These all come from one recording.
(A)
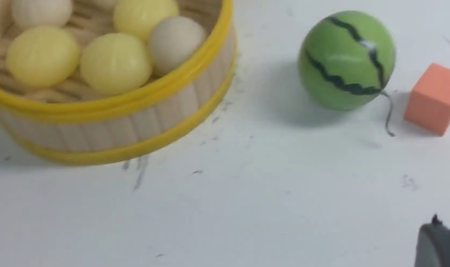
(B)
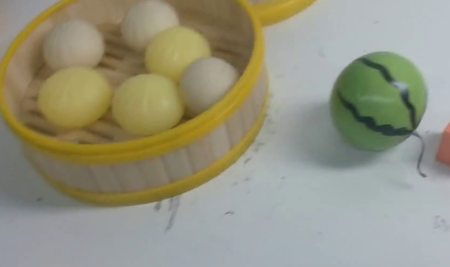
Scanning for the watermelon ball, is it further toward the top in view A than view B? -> Yes
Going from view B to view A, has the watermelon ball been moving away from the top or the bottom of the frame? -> The bottom
